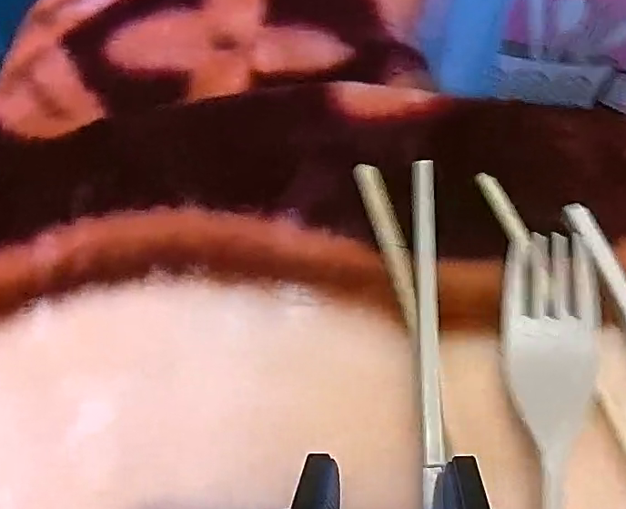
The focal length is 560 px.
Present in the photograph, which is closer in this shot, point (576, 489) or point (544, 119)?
point (576, 489)

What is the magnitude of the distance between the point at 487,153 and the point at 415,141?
0.079 feet

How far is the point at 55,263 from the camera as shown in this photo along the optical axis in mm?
166

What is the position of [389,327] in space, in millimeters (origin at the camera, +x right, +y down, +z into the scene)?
(20, 19, 148)

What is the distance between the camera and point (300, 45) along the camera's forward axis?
226mm

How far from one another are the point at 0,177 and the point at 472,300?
0.571 ft

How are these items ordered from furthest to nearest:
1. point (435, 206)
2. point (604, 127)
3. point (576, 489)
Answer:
point (604, 127) > point (435, 206) > point (576, 489)

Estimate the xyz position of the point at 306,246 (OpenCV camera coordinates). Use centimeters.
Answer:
(-0.2, -0.2, 16.2)

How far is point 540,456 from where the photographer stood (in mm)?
128

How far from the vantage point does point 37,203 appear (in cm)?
18.0

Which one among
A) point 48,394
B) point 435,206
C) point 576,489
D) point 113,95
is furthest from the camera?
point 113,95

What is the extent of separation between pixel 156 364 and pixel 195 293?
2.3 cm

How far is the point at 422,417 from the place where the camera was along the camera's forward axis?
0.136 m

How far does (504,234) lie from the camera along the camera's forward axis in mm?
161

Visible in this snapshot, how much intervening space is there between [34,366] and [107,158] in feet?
0.246

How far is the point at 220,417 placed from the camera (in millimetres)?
139

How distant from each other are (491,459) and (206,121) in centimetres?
14.2

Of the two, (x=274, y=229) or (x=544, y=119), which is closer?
(x=274, y=229)

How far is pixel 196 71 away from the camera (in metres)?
0.224

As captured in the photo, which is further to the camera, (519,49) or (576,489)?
(519,49)

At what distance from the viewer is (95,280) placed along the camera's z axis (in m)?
0.162

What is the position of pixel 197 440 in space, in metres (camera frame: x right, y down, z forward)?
(-0.030, 0.046, 0.137)

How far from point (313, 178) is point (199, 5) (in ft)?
0.382
